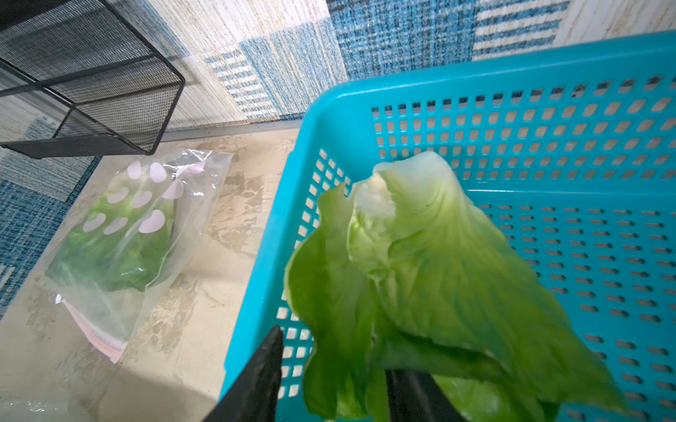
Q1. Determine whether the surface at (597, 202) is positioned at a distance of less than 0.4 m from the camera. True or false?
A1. true

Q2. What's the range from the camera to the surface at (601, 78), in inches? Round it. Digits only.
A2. 6

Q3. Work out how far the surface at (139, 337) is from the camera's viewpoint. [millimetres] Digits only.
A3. 301

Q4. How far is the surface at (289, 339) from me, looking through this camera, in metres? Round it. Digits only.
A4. 0.16

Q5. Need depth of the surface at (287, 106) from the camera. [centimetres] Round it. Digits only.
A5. 37

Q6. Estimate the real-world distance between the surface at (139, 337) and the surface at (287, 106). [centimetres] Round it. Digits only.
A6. 36

